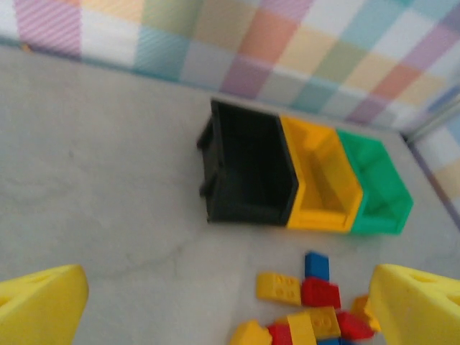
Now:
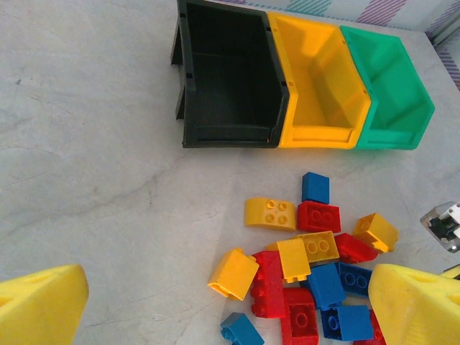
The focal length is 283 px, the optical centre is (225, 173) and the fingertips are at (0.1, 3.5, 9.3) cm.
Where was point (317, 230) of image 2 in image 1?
[320, 306]
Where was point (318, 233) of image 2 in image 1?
[321, 310]
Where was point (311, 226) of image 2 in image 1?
[315, 302]
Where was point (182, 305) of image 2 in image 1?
out of view
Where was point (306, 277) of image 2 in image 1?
out of view
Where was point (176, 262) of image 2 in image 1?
[195, 331]
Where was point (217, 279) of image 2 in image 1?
out of view
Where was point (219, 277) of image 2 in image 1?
out of view
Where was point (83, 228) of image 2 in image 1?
[114, 291]
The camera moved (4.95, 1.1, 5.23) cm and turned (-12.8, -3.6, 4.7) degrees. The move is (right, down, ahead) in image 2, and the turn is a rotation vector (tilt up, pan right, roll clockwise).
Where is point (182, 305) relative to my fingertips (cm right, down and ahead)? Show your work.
Match in image 1: out of view, so can't triangulate
Estimated depth ~ 27.7 cm
Right of the camera = (x - centre x) * depth / focal length = (182 - 225) * 27.7 / 283 = -4.2 cm
Down from the camera = (y - centre y) * depth / focal length = (305 - 173) * 27.7 / 283 = 12.9 cm
From the fingertips = (right, down, depth) - fingertips = (-4.2, 12.9, 27.7) - (0.1, 3.5, 9.3) = (-4.3, 9.4, 18.4) cm
Between the fingers? no
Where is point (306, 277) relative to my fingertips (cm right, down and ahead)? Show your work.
Match in image 1: out of view, so can't triangulate
Estimated depth ~ 29.9 cm
Right of the camera = (x - centre x) * depth / focal length = (306 - 225) * 29.9 / 283 = 8.6 cm
Down from the camera = (y - centre y) * depth / focal length = (277 - 173) * 29.9 / 283 = 11.0 cm
From the fingertips = (right, down, depth) - fingertips = (8.6, 11.0, 29.9) - (0.1, 3.5, 9.3) = (8.5, 7.5, 20.6) cm
Between the fingers? no
